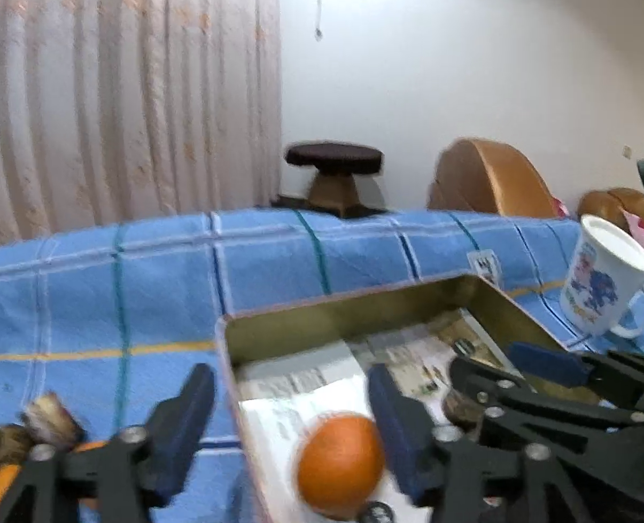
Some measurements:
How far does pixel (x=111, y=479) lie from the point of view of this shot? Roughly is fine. 46 millimetres
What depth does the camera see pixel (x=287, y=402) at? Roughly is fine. 179 millimetres
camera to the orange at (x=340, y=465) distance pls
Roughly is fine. 97 millimetres
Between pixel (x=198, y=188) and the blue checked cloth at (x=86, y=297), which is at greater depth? pixel (x=198, y=188)
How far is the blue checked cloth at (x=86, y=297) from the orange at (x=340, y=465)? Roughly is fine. 218 millimetres
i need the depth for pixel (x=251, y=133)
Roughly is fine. 1935 millimetres
